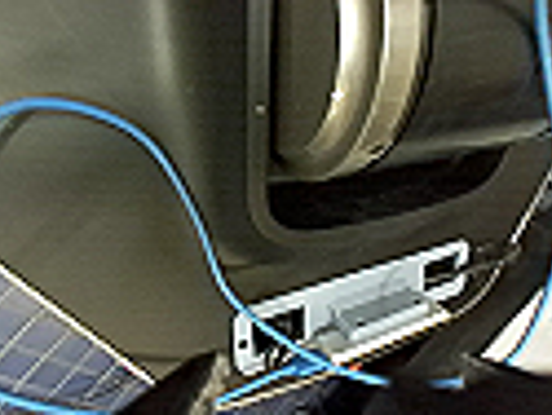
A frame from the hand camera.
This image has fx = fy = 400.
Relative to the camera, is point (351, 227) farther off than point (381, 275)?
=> No
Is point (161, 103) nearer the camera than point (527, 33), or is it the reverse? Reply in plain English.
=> Comparing point (161, 103) and point (527, 33), the smaller distance from the camera belongs to point (527, 33).
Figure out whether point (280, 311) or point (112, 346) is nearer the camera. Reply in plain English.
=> Weighing point (112, 346) against point (280, 311) for camera distance, the nearer is point (112, 346).
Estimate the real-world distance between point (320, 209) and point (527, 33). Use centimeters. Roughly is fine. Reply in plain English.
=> The distance of point (320, 209) from point (527, 33) is about 14 cm.
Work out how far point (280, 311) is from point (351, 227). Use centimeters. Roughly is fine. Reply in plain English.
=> A straight line from point (280, 311) to point (351, 227) would be 8 cm long.
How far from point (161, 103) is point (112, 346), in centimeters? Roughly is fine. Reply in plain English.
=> The real-world distance between point (112, 346) and point (161, 103) is approximately 14 cm.
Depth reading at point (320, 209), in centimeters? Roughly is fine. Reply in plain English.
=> Relative to the camera, point (320, 209) sits at a depth of 26 cm.
